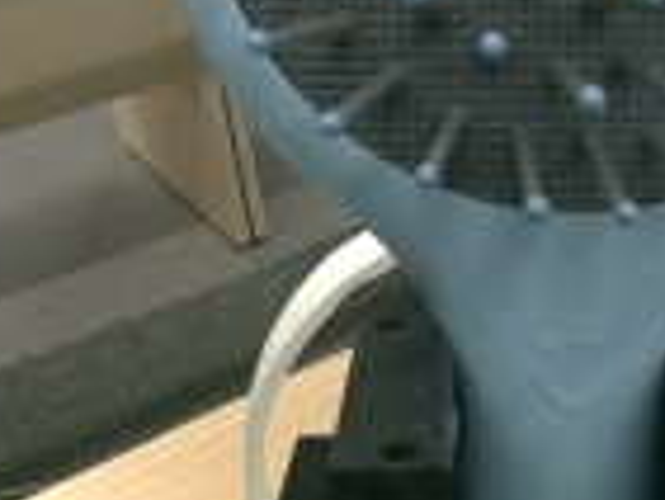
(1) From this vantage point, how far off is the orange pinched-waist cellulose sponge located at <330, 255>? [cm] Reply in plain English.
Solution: I can't find the orange pinched-waist cellulose sponge in this picture.
